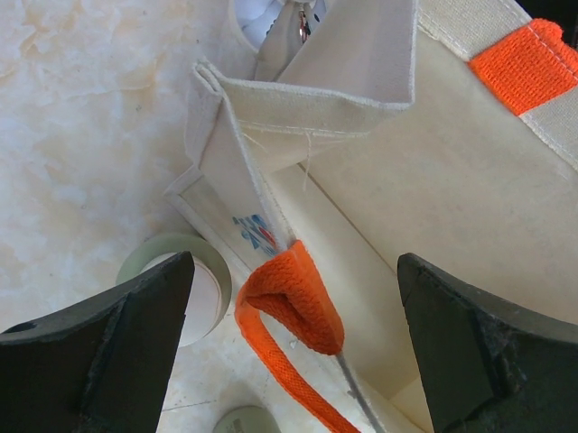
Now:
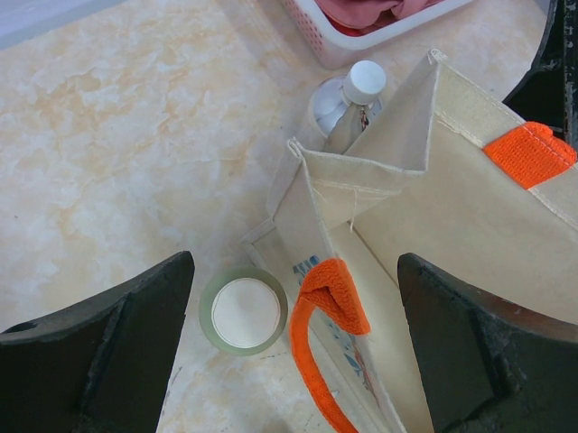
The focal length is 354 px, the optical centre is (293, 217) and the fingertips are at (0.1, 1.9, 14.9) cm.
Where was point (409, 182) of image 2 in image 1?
[387, 120]
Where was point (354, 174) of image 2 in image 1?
[306, 113]
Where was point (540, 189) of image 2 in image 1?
[534, 115]
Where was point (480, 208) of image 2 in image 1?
[453, 139]
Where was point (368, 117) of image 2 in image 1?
[308, 22]
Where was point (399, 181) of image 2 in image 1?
[373, 120]
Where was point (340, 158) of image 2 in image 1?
[285, 89]
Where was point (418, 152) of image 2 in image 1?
[398, 72]
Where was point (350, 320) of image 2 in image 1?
[320, 336]
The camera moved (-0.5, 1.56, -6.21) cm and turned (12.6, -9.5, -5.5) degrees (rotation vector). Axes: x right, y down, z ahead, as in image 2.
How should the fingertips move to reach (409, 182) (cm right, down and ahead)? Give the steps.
Same point in image 1: (387, 120)
Lens distortion: small
Corrected for the turn = (387, 120) rotated by (-12.6, 9.5, 5.5) degrees = (455, 209)
Parallax in x = 455 - 409 = 46 px
Pixels from centre = 455 - 293 = 162 px
Depth = (focal length * move right - pixels from centre * move ahead) / parallax = (354 * (-0.5) - 162 * (-6.21)) / 46 = (-177 - (-1006.02)) / 46 = 829.02 / 46 = 18.0 cm
Right of the camera = (x - centre x) * depth / focal length = (409 - 293) * 18.0 / 354 = 5.9 cm
Down from the camera = (y - centre y) * depth / focal length = (182 - 217) * 18.0 / 354 = -1.8 cm
From the fingertips = (right, down, depth) - fingertips = (5.9, -1.8, 18.0) - (0.1, 1.9, 14.9) = (5.8, -3.7, 3.1) cm
Between the fingers? no
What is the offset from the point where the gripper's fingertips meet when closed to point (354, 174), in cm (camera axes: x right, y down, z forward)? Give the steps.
Same point in image 1: (306, 113)
Lens distortion: small
Corrected for the turn = (306, 113) rotated by (-12.6, 9.5, 5.5) degrees = (370, 197)
Parallax in y = 197 - 174 = 23 px
Pixels from centre = 197 - 217 = -20 px
Depth = (focal length * move down - pixels from centre * move ahead) / parallax = (354 * 1.56 - (-20) * (-6.21)) / 23 = (552.24 - 124.2) / 23 = 428.04 / 23 = 18.6 cm
Right of the camera = (x - centre x) * depth / focal length = (354 - 293) * 18.6 / 354 = 3.2 cm
Down from the camera = (y - centre y) * depth / focal length = (174 - 217) * 18.6 / 354 = -2.3 cm
From the fingertips = (right, down, depth) - fingertips = (3.2, -2.3, 18.6) - (0.1, 1.9, 14.9) = (3.1, -4.2, 3.7) cm
Between the fingers? no
